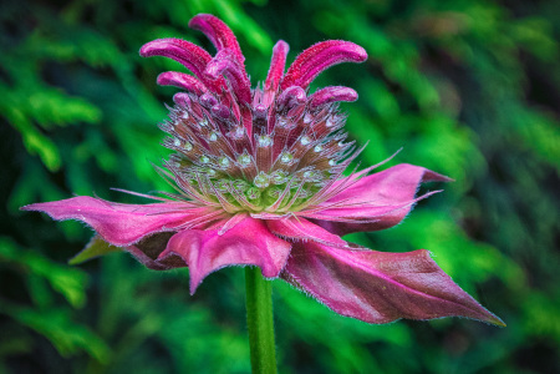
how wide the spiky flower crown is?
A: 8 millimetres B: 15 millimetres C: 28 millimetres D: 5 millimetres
C
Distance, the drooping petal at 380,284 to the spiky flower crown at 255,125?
24 millimetres
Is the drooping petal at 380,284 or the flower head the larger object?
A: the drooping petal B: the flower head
B
